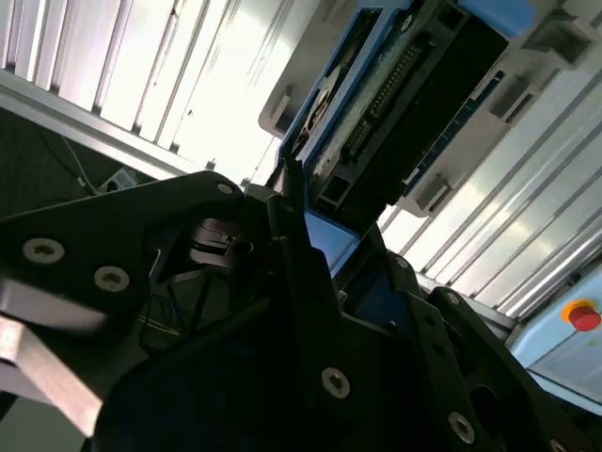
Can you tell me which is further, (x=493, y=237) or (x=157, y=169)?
(x=493, y=237)

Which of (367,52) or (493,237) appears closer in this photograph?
(367,52)

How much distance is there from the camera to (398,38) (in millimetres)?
108

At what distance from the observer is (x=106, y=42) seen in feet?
1.079

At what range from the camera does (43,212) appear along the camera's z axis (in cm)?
7.1

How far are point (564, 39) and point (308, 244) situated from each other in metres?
0.344

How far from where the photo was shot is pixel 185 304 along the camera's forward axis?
1.437m

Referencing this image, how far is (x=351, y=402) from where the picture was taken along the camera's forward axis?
6.1 centimetres

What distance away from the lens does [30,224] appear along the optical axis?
67mm

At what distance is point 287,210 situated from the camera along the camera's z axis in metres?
0.113

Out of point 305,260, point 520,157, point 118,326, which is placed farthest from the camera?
point 520,157

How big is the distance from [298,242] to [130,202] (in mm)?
42

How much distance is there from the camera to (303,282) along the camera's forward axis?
83 mm

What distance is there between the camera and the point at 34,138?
47.84 inches

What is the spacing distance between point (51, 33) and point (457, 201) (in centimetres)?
42.5

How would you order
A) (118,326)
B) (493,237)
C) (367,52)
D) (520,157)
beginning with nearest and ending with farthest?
(118,326) < (367,52) < (520,157) < (493,237)

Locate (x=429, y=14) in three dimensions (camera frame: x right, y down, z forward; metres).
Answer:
(0.034, -0.054, 0.096)

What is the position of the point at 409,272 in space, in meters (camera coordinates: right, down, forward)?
(0.036, 0.016, 0.121)

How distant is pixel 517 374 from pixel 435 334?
26 millimetres

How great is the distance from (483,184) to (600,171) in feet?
0.395

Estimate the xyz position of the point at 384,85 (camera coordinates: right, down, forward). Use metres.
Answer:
(0.024, -0.039, 0.105)

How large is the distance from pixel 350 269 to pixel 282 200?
4.0 centimetres

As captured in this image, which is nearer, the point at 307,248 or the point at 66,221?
the point at 66,221
